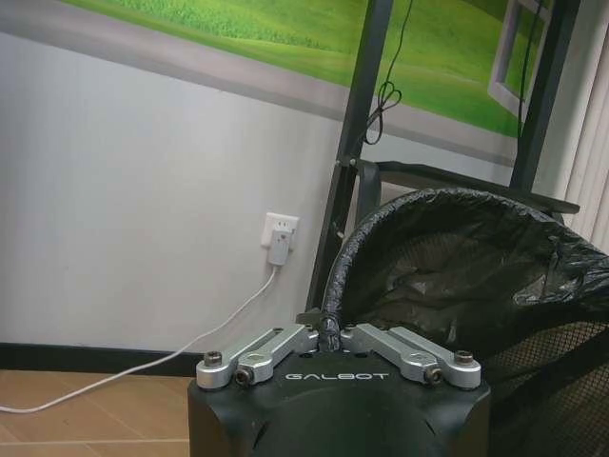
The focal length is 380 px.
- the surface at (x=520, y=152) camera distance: 100 cm
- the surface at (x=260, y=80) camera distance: 87 cm
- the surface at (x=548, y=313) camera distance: 24 cm
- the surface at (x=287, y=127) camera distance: 90 cm
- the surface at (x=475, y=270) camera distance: 26 cm
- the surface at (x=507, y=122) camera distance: 109 cm
